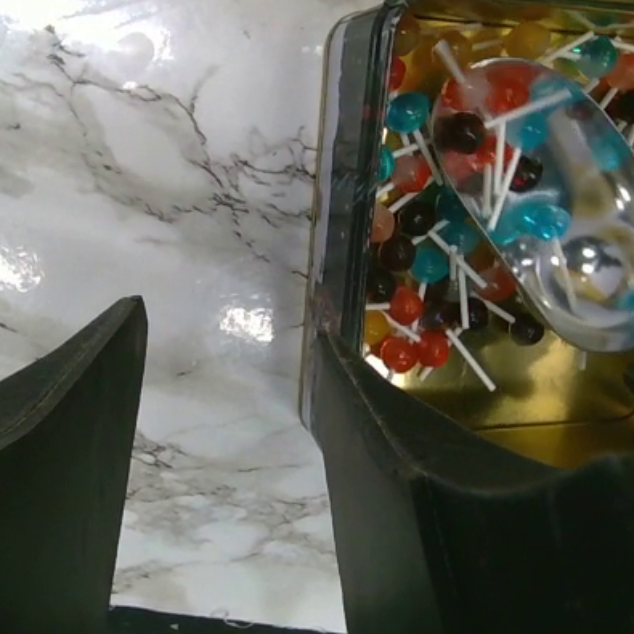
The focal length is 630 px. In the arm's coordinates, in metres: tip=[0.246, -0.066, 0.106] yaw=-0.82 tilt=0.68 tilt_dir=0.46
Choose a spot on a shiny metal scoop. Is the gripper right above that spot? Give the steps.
Shiny metal scoop: at (596, 246)
Where the gripper would land: (178, 264)
Offset right in the picture ~ 0.141 m
Offset up in the picture ~ 0.008 m
Picture right, in the arm's axes = (cos(yaw), sin(yaw)) = (cos(-0.82), sin(-0.82)) = (0.682, -0.731)
Picture up, in the arm's axes = (-sin(yaw), cos(yaw)) = (0.731, 0.682)
Move = offset right * picture right + offset up * picture up = 0.141 * (0.682, -0.731) + 0.008 * (0.731, 0.682) = (0.102, -0.098) m
New position = tip + move = (0.246, -0.066) + (0.102, -0.098) = (0.348, -0.164) m
Length of the move = sqrt(0.102**2 + (-0.098)**2) = 0.141 m
Lined up (within 0.02 m)? 0.141 >= 0.02, so no
